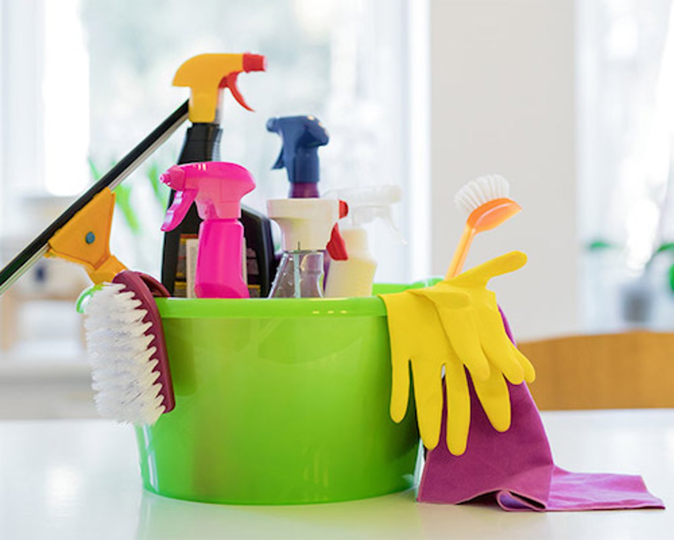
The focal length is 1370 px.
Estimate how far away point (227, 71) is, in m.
1.417
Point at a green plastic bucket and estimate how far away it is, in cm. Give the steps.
Location: (278, 403)
Endpoints: (136, 429), (411, 407)
Size in the image = √((411 - 136)² + (429 - 407)²) = 276 px
True size ≈ 26.2 cm
Depth = focal length × true size / size in the image = 1370 × 26.2 / 276 = 130.1 cm
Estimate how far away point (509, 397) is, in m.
1.351
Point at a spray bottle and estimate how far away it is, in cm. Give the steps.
Location: (208, 148)
Endpoints: (188, 294), (210, 55)
Size in the image = √((210 - 188)² + (294 - 55)²) = 240 px
True size ≈ 24.9 cm
Depth = focal length × true size / size in the image = 1370 × 24.9 / 240 = 142.1 cm
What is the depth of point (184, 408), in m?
1.313
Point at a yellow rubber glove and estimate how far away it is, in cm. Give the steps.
Location: (454, 347)
Endpoints: (448, 448), (466, 272)
Size in the image = √((466 - 448)² + (448 - 272)²) = 177 px
True size ≈ 17.0 cm
Depth = focal length × true size / size in the image = 1370 × 17.0 / 177 = 131.6 cm
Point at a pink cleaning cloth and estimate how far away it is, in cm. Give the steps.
Location: (520, 469)
Endpoints: (429, 451), (662, 501)
Size in the image = √((662 - 429)² + (501 - 451)²) = 238 px
True size ≈ 23.3 cm
Depth = focal length × true size / size in the image = 1370 × 23.3 / 238 = 134.1 cm
